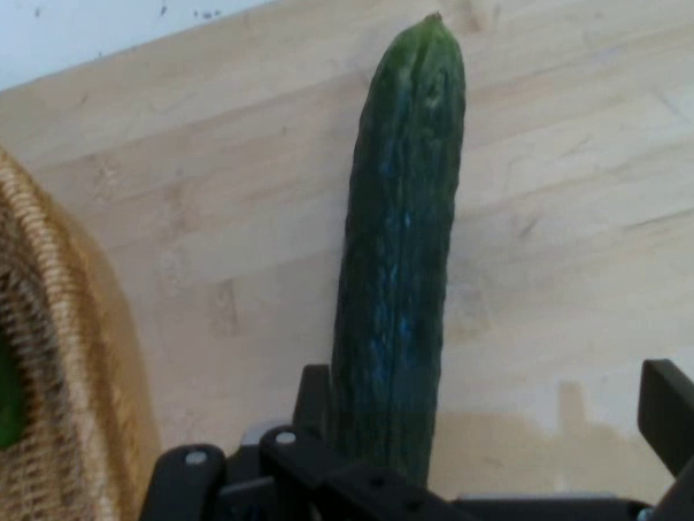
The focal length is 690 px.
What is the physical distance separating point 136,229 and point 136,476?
0.115 metres

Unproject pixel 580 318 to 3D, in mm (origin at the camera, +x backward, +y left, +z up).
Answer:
(-262, -88, -22)

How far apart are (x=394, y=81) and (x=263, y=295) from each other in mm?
100

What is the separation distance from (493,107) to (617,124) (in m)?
0.048

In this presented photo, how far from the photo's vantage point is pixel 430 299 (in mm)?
240

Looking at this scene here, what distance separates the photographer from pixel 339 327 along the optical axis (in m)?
0.248

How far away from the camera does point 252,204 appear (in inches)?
11.58

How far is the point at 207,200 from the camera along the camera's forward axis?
29.8 cm

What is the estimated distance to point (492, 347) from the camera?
0.869 feet

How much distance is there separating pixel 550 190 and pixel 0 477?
0.811 feet

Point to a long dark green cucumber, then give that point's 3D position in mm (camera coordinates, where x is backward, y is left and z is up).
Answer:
(401, 253), at (-237, -19, 2)

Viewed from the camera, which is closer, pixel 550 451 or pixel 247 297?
pixel 550 451

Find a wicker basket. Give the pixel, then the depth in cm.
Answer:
[66, 368], 20.9 cm

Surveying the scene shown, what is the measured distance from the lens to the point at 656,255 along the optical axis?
0.859 ft

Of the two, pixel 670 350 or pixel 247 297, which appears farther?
pixel 247 297

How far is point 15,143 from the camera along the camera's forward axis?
1.049ft

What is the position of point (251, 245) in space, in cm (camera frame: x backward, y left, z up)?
(-29.0, 4.0, 0.6)

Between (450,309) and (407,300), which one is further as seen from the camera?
(450,309)

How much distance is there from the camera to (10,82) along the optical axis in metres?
0.344
